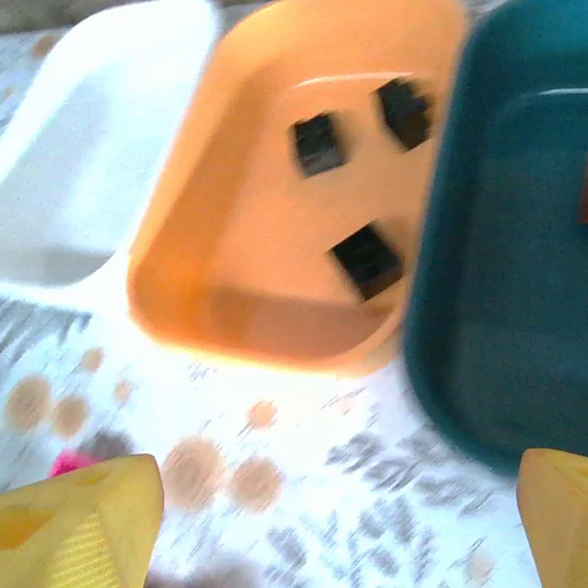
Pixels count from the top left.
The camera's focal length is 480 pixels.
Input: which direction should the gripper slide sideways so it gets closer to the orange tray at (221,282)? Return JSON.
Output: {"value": "left"}
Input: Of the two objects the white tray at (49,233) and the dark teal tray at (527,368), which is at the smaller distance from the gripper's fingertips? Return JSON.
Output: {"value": "dark teal tray"}
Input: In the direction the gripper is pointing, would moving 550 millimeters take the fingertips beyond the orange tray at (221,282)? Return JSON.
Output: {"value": true}
